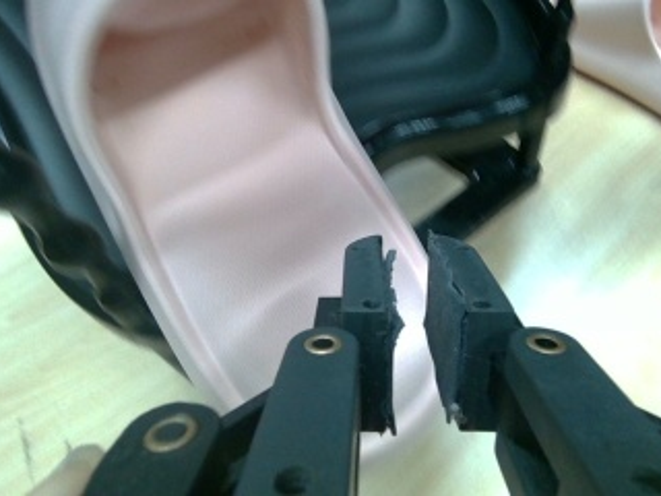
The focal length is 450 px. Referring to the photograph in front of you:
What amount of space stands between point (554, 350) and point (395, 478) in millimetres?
184

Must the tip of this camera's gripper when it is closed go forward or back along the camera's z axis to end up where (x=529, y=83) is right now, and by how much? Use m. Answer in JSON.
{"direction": "forward", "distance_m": 0.119}

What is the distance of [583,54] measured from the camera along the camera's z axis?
1.226 ft

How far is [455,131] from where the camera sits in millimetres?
216

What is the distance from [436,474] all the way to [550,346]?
180mm

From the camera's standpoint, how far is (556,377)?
0.201 feet

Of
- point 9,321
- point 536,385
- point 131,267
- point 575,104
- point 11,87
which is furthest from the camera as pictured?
point 575,104

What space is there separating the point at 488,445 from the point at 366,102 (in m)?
0.187

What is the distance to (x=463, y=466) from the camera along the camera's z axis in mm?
219

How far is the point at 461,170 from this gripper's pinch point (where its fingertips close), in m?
0.243

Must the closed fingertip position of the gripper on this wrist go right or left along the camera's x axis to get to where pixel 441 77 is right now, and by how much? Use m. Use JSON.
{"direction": "right", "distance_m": 0.043}

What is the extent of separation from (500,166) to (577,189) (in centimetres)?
5.6

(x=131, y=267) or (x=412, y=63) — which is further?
(x=412, y=63)

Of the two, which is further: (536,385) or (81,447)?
(81,447)

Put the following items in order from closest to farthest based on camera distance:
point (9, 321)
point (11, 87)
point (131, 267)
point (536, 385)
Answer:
point (536, 385)
point (131, 267)
point (11, 87)
point (9, 321)

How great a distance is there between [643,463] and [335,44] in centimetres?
24.7

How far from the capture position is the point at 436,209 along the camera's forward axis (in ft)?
0.988

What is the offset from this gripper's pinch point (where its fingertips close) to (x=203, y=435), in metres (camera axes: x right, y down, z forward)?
(-0.033, 0.016, -0.055)

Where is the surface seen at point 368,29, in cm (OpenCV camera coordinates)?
(2.2, -12.3, 25.2)

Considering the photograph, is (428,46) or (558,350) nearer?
(558,350)

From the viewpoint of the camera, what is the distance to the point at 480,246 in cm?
29.3

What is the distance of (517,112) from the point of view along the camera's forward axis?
0.219 meters

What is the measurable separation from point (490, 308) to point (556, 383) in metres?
0.018

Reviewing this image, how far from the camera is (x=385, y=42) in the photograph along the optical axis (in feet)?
0.817

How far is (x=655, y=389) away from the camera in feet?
0.731

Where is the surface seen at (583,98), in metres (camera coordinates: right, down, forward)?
(0.213, -0.126, 0.363)

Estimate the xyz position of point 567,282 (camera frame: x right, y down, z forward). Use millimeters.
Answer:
(146, 21, 267)
